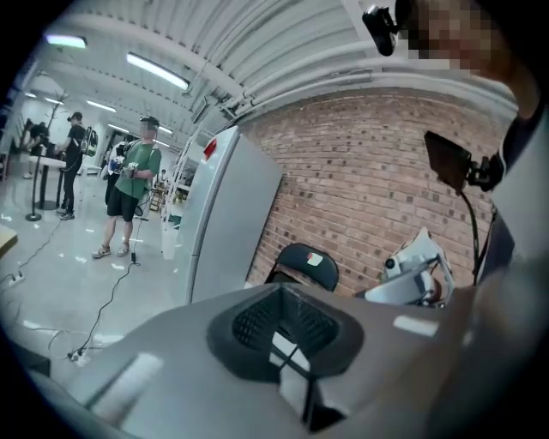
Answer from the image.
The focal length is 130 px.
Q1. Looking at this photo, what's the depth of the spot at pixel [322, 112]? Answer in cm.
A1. 101.6 cm from the camera.

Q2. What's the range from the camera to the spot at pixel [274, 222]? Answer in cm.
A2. Its depth is about 112.9 cm.

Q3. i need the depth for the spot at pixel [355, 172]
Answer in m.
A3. 0.777 m, roughly.

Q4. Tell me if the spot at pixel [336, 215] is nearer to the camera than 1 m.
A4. yep

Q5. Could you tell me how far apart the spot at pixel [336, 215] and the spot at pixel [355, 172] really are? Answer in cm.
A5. approx 32.8 cm

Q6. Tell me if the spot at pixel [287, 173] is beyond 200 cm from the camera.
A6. nope

